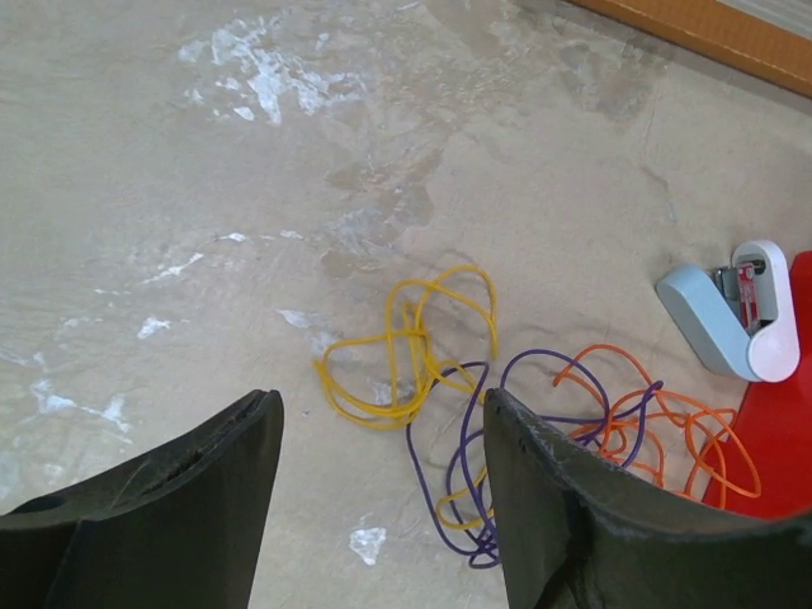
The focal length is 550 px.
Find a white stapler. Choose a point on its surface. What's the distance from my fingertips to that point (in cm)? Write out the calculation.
Where the fingertips would meet: at (380, 402), depth ≈ 14.8 cm
White stapler: at (731, 307), depth ≈ 26.0 cm
Ahead = object depth − fingertip depth = 26.0 − 14.8 = 11.2 cm
Right of the fingertips ≈ 16.3 cm
Down from the fingertips ≈ -2.6 cm
Distance = √(ahead² + right² + down²) = √(11.2² + 16.3² + (-2.6)²) = 19.9 cm
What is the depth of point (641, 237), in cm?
26.6
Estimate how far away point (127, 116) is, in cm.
22.3
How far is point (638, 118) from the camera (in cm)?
26.4
